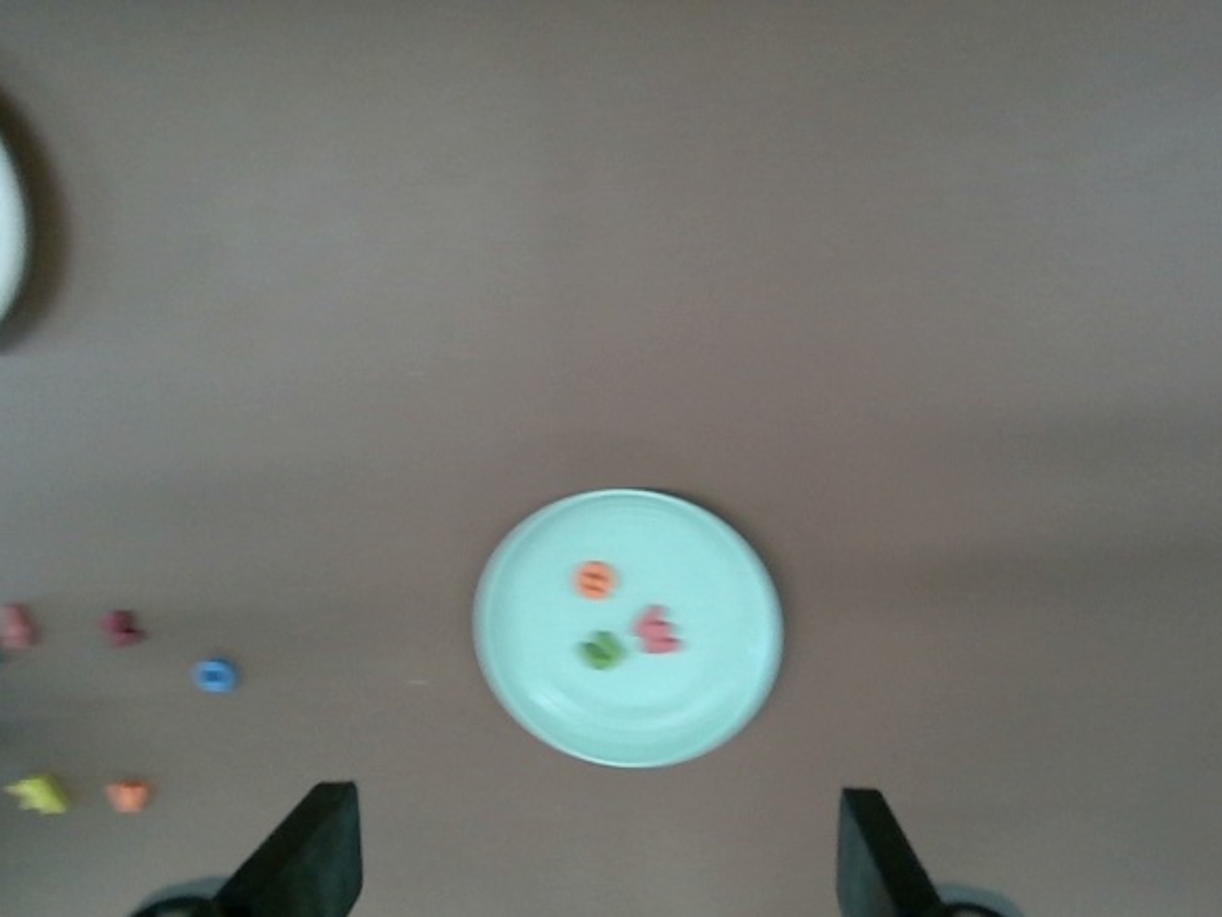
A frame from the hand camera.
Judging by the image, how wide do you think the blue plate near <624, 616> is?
That'd be about 0.204 m.
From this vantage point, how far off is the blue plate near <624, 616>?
0.563 m, roughly.
